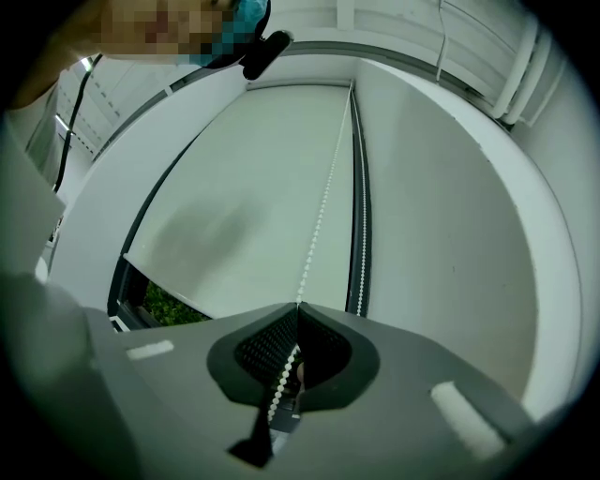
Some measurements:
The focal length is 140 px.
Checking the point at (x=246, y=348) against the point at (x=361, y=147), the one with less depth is the point at (x=246, y=348).
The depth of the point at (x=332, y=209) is 26.9 cm.
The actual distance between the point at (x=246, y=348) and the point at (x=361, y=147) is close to 46.2 cm.
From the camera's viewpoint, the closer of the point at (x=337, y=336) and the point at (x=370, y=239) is the point at (x=337, y=336).
